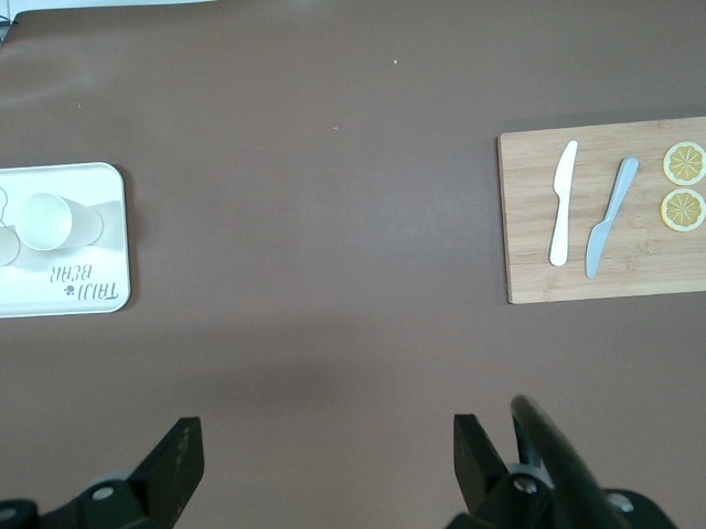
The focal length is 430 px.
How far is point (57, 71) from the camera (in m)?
0.629
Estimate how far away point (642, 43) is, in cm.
59.3
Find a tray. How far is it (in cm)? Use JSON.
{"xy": [84, 280], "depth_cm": 63.3}
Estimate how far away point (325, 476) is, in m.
0.630
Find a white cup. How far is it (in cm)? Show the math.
Location: (52, 223)
Endpoints: (59, 196), (59, 248)
Span in the image = 248 − 196 = 52 px
Actual span ≈ 6.8 cm
Depth = focal length × actual span ÷ span in the image = 430 × 6.8 ÷ 52 = 56.2 cm
